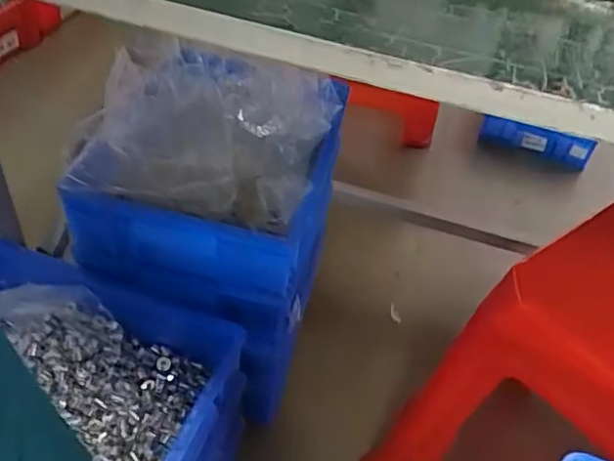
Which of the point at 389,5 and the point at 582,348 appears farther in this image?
the point at 582,348

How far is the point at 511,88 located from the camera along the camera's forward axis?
316 millimetres

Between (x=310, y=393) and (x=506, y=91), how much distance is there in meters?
1.07

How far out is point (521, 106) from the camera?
32.4 cm

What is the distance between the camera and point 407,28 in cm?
40.5

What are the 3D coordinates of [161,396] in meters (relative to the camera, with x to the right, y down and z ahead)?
(-0.169, 0.193, 0.687)

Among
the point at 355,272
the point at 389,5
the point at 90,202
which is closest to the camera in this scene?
the point at 389,5

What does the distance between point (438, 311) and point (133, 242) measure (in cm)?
64.0

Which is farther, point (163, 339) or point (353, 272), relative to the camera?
point (353, 272)

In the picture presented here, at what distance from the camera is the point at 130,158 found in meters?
0.74

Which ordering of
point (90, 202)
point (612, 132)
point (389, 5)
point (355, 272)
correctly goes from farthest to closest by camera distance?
1. point (355, 272)
2. point (90, 202)
3. point (389, 5)
4. point (612, 132)

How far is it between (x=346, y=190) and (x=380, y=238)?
0.12m

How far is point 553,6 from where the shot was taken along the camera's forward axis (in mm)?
432

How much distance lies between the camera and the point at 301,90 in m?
0.86

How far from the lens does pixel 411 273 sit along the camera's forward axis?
114.6 cm

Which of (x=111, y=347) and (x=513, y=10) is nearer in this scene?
(x=513, y=10)

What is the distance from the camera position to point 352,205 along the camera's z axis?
114.1cm

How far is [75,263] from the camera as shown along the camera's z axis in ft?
2.46

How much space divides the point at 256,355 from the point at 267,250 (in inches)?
6.91

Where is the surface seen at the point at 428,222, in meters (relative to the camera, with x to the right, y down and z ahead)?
(0.230, -0.016, 1.116)

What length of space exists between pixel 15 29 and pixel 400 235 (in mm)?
1095

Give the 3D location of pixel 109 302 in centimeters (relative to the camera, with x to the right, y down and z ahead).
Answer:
(-24.7, 9.0, 74.1)

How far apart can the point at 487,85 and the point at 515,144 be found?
1301 mm
